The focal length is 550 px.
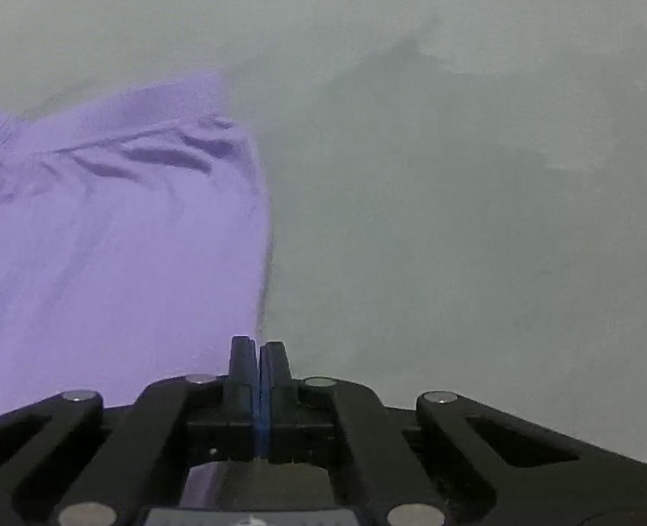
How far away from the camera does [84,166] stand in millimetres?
239

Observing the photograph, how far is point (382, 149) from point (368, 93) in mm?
49

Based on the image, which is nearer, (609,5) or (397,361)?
(397,361)

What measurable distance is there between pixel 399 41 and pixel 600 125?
13.2 centimetres

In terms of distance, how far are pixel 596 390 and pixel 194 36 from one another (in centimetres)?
30.8

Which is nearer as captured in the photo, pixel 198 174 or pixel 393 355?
pixel 393 355

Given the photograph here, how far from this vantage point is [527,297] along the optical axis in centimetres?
19.1

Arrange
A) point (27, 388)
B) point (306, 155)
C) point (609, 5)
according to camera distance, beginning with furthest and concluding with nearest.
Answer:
point (609, 5), point (306, 155), point (27, 388)

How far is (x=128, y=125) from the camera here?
25.0cm

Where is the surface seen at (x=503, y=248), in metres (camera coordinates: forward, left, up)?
(0.208, -0.069, 0.005)

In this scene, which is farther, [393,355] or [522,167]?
[522,167]

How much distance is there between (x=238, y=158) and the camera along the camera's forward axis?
0.232 m

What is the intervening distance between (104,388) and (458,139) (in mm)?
186

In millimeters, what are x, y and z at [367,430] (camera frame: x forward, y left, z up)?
(86, -7, -26)

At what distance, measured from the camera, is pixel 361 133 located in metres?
0.257

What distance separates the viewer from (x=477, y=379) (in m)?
0.172

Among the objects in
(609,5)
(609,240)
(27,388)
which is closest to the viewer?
(27,388)

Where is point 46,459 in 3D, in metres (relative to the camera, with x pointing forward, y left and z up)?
(0.068, 0.038, -0.028)

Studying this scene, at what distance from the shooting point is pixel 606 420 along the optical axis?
0.158m

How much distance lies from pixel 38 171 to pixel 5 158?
0.028 m

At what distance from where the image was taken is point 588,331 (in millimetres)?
181

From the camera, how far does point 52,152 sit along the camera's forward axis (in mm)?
247

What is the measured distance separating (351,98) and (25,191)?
0.545 feet
